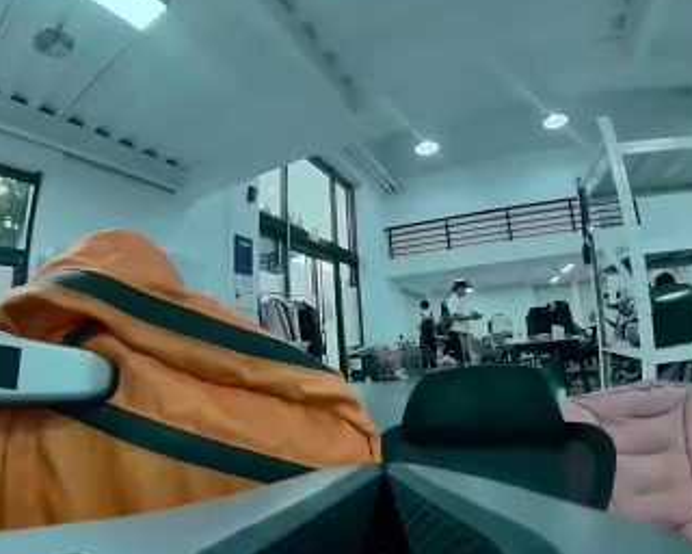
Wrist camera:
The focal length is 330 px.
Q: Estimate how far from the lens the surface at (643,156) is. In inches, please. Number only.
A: 41.2
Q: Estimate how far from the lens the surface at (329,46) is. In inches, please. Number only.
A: 71.5
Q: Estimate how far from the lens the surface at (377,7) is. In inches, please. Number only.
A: 60.3
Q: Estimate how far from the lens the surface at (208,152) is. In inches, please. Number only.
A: 112.2
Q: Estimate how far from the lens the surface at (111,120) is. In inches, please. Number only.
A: 87.1
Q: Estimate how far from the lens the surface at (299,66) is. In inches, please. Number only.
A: 69.4
